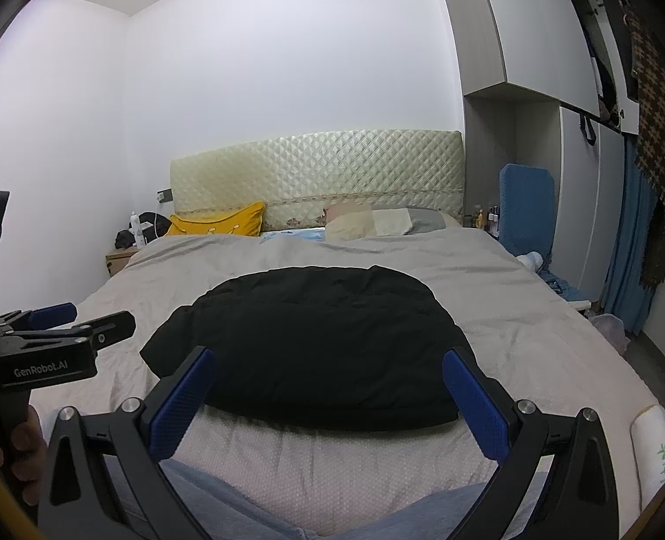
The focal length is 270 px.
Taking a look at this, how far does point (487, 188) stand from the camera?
53.91 inches

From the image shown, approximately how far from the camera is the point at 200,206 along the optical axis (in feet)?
4.764

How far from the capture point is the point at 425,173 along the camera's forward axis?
1335 millimetres

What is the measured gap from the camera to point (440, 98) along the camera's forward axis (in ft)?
4.061

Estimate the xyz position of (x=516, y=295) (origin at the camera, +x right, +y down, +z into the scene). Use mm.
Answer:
(532, 72, 644)

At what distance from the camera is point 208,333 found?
1.231ft

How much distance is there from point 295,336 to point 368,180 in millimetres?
1189

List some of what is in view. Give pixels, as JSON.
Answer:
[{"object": "white roll", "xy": [655, 455]}]

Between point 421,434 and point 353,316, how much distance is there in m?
0.210

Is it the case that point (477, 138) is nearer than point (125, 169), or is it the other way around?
point (477, 138)

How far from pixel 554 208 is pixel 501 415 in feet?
4.646

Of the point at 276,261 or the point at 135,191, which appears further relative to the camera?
the point at 135,191

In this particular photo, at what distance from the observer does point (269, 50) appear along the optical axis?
115.1 cm

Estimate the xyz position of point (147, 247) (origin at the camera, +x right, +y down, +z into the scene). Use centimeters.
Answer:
(-98.0, -12.1, 117.4)

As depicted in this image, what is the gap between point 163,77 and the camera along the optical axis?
1182 millimetres

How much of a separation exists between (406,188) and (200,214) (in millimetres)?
1213

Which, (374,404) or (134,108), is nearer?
(374,404)

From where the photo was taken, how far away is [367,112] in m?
1.299
